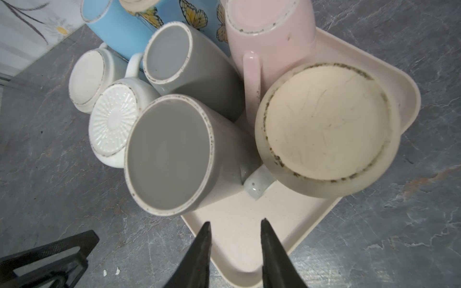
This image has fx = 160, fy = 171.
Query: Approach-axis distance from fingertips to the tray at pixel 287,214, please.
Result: ~6.3 cm
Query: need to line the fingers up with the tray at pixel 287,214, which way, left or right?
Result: right
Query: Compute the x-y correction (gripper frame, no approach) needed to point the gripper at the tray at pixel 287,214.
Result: right by 5.7 cm / down by 6.0 cm
